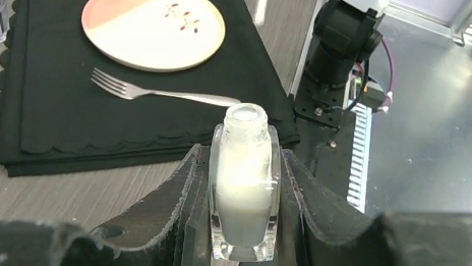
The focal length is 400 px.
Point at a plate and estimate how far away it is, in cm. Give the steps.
Location: (148, 23)
Edges: (82, 25), (224, 25)
Size in the image = 224 - 82 = 142 px
True size ≈ 20.7 cm
Distance = focal length × true size / size in the image = 400 × 20.7 / 142 = 58.3 cm
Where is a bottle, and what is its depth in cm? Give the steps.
Location: (245, 151)
Edges: (239, 260), (248, 104)
Size in the image = √((248 - 239)² + (260 - 104)²) = 156 px
True size ≈ 4.7 cm
Distance = focal length × true size / size in the image = 400 × 4.7 / 156 = 12.1 cm
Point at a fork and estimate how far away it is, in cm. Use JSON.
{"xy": [119, 88], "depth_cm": 50.9}
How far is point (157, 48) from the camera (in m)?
0.568
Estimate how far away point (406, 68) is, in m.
0.699
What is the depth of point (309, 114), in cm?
55.7
